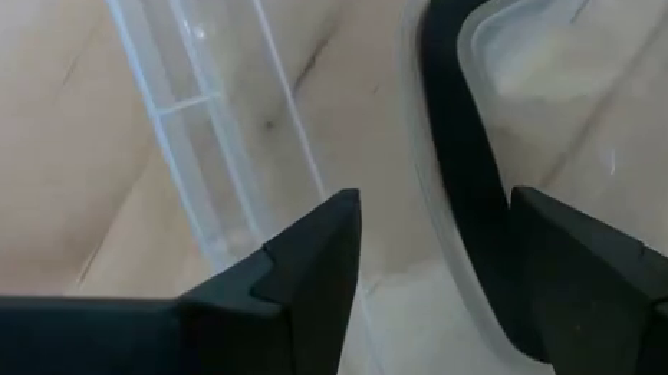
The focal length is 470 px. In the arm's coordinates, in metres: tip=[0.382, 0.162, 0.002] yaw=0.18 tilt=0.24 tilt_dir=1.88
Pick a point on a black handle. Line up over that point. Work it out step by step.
Black handle: at (457, 124)
Where the gripper would land: (429, 202)
Gap right in the picture ≈ 0.007 m
Gap up in the picture ≈ 0.020 m
Picture right, in the arm's axes = (cos(yaw), sin(yaw)) = (cos(0.18), sin(0.18)) = (0.984, 0.179)
Picture up, in the arm's axes = (-sin(yaw), cos(yaw)) = (-0.179, 0.984)
Move = gap right * picture right + gap up * picture up = 0.007 * (0.984, 0.179) + 0.020 * (-0.179, 0.984) = (0.003, 0.021) m
Goal = tip + move = (0.382, 0.162) + (0.003, 0.021) = (0.385, 0.183) m
Distance to move = sqrt(0.003^2 + 0.021^2) = 0.021 m
Lined up already (within 0.02 m)? 0.021 >= 0.02, so no
